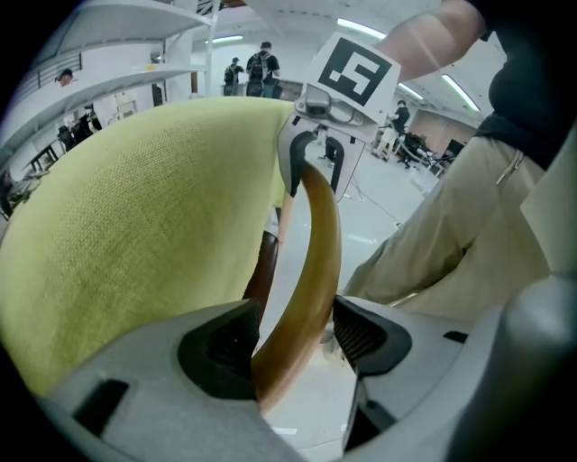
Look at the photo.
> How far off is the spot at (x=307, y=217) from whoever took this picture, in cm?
115.8 cm.
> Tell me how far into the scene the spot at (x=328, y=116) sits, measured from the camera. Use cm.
Approximately 13.5 cm.
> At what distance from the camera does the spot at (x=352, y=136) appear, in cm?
I'd estimate 14.4 cm.
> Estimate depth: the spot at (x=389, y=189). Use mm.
1912 mm from the camera.
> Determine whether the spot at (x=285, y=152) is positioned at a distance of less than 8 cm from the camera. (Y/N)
N
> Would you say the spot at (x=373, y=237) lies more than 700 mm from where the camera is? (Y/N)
Y
